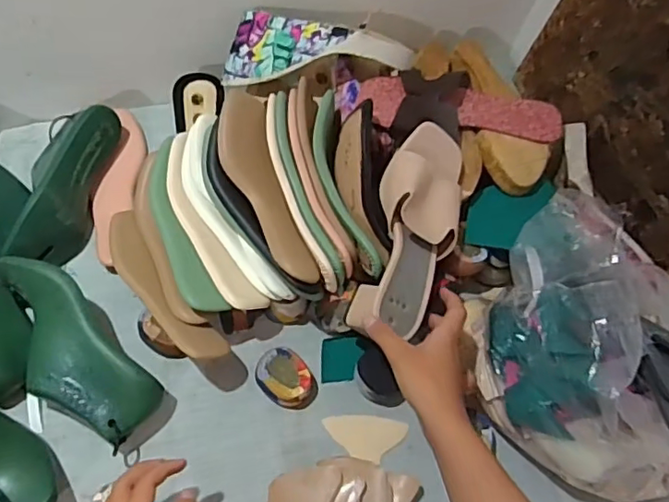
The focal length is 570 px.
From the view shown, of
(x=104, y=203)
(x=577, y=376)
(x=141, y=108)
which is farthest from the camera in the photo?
(x=141, y=108)

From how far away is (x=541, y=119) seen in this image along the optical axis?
680 millimetres

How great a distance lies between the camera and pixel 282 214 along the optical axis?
0.59 meters

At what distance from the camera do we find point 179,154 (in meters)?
0.64

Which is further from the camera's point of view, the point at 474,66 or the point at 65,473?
the point at 474,66

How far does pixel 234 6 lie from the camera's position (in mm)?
705

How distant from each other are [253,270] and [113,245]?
0.544 feet

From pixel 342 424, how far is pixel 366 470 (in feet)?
0.18

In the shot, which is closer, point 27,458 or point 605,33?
point 27,458

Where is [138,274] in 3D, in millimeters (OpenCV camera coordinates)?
(-214, 26, 602)

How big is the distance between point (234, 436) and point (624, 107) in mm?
580

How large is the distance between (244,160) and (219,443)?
0.980 ft

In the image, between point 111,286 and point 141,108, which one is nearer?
point 111,286

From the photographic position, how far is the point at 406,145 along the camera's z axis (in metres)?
0.60

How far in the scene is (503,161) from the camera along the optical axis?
26.02 inches

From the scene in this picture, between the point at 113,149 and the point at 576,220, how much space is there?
21.23 inches

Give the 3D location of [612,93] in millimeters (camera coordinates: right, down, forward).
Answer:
(330, -188, 703)

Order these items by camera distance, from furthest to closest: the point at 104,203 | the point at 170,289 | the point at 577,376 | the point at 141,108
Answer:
the point at 141,108
the point at 104,203
the point at 170,289
the point at 577,376

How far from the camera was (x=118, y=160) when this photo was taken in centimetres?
70.6

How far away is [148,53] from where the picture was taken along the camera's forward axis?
2.361ft

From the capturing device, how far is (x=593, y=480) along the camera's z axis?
0.55m

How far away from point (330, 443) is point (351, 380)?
0.07 metres

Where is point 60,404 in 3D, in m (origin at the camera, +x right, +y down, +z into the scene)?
(-0.268, 0.150, 0.533)
